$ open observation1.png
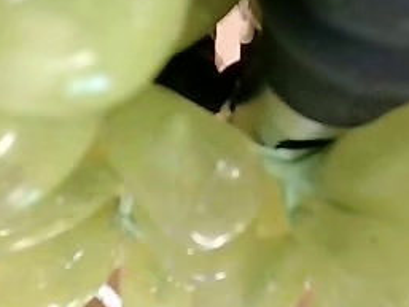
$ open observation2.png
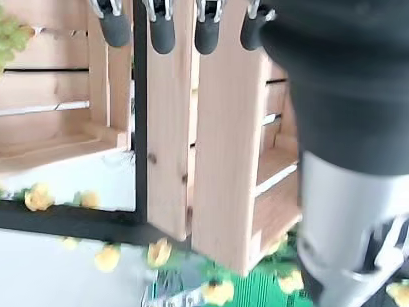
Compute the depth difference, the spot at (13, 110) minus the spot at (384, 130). 34.9 centimetres
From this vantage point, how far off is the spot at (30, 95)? 42.4 centimetres
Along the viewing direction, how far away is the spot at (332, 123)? 6.7 centimetres
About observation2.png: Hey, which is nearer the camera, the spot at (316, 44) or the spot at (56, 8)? The spot at (316, 44)
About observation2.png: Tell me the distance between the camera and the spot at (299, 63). 6.2 centimetres
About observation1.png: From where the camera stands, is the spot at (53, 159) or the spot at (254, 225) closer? The spot at (53, 159)
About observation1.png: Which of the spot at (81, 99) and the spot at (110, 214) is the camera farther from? The spot at (110, 214)
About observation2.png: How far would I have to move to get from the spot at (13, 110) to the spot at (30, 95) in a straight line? 3.0 centimetres
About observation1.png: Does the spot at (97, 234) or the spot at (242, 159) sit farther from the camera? The spot at (97, 234)
